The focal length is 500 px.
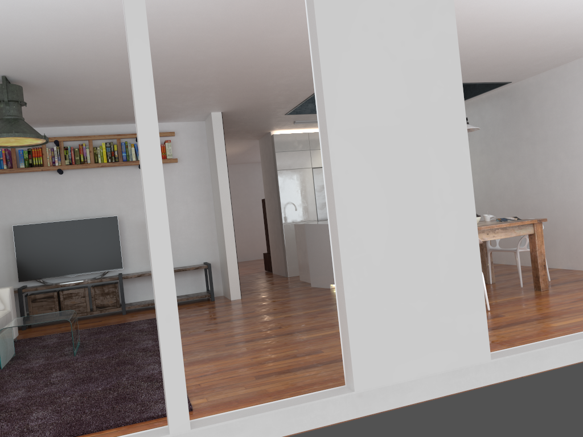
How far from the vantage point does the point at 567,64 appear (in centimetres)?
605

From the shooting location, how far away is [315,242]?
7000mm

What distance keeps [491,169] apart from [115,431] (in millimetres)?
6441

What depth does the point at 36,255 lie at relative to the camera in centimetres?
629

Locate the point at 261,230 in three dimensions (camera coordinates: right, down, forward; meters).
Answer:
(-0.78, 0.32, 13.18)

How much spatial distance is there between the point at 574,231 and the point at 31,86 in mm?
6257

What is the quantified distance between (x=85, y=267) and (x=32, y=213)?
97 centimetres

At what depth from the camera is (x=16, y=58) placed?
4.02 meters

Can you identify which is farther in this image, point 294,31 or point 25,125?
point 25,125

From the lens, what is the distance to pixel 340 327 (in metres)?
2.47

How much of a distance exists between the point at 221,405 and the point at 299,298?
3446 millimetres

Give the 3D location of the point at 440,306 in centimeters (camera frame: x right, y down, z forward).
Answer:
(76, 45, 256)

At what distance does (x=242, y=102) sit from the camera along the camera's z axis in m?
6.29

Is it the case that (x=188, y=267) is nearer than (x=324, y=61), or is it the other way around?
(x=324, y=61)

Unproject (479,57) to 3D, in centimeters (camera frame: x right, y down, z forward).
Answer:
(201, -172, 539)

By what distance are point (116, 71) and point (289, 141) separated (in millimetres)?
4309

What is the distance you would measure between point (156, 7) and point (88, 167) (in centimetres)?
370

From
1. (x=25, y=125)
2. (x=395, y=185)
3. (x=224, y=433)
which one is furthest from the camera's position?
(x=25, y=125)

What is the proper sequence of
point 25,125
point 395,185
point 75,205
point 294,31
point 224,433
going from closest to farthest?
point 224,433, point 395,185, point 294,31, point 25,125, point 75,205

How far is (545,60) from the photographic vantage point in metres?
5.79

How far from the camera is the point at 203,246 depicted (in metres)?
7.14

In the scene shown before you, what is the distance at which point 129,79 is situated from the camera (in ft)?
16.0

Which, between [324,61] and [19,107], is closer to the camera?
[324,61]
